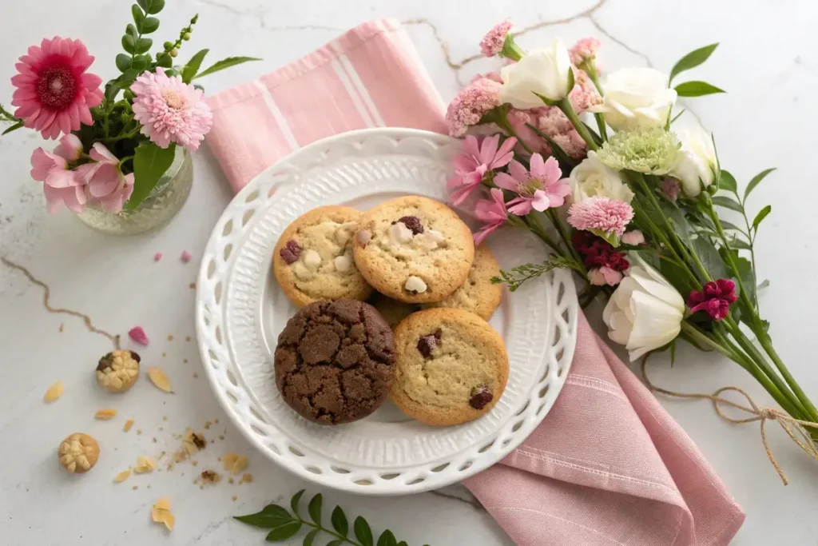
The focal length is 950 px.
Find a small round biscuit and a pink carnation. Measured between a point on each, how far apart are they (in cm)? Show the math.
Small round biscuit: pixel (413, 249), depth ≈ 59.9 cm
Pink carnation: pixel (170, 109), depth ≈ 50.9 cm
Gap across the image ≈ 15.0 cm
Depth gap = 59.9 − 50.9 = 9.0 cm
Total distance = √(gap across the image² + depth gap²) = √(15.0² + 9.0²) = 17.5 cm
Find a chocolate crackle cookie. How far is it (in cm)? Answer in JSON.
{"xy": [335, 362], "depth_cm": 58.7}
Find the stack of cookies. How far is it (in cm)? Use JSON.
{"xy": [399, 320], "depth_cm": 61.9}
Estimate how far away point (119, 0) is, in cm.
67.6
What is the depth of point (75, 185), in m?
0.52
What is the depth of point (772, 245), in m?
0.65
